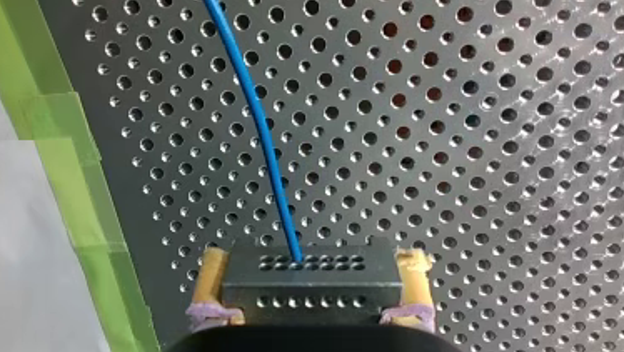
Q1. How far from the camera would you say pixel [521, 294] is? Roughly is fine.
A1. 34 centimetres

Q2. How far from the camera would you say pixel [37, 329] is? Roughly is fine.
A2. 39 centimetres

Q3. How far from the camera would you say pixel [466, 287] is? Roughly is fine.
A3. 34 centimetres

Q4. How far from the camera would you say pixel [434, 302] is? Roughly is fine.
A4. 35 centimetres

